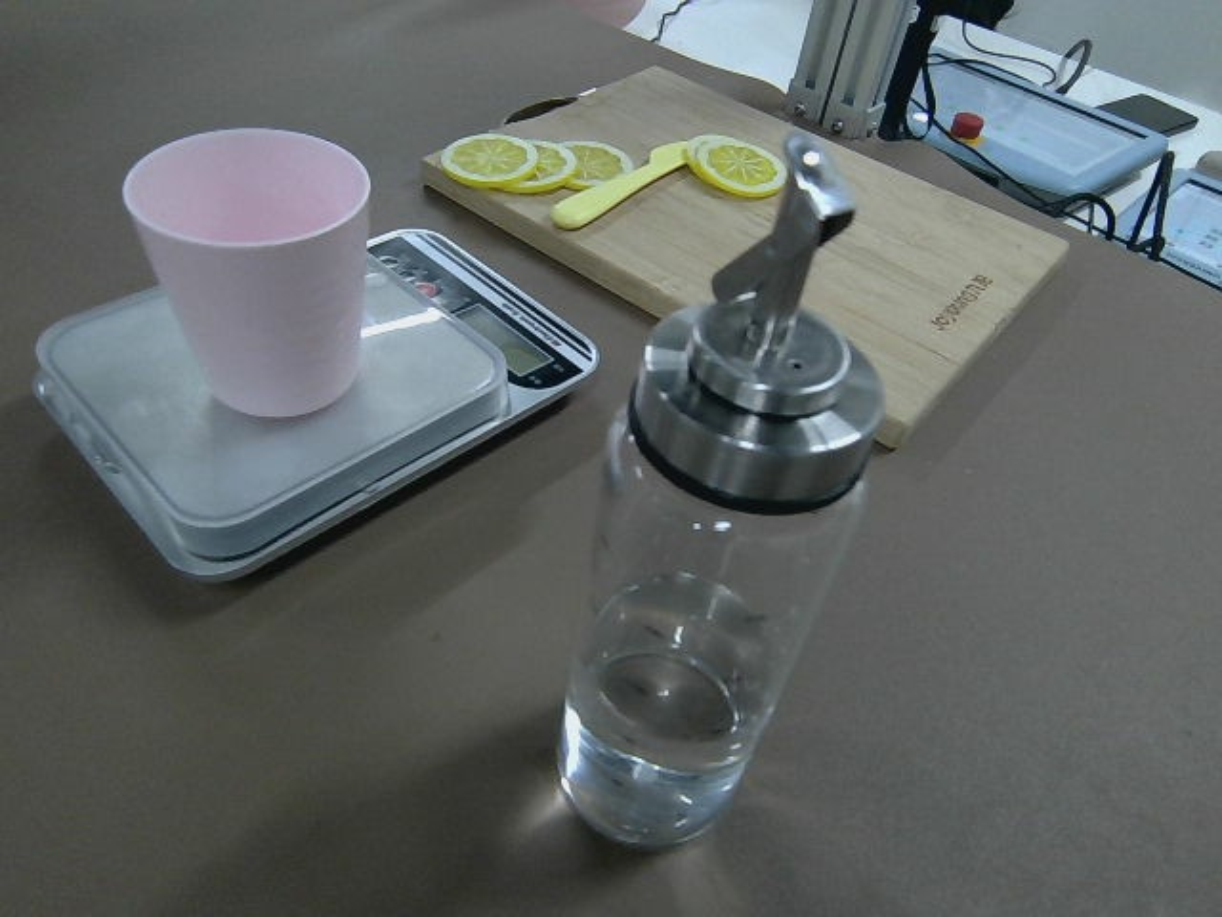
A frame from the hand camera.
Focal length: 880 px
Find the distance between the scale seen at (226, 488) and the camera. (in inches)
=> It's about 12.2 inches away.
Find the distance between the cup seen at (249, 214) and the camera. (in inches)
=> It's about 13.0 inches away.
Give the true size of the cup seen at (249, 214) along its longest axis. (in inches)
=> Roughly 4.0 inches at its longest.
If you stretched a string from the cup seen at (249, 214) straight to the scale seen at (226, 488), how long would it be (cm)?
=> approx 10.3 centimetres
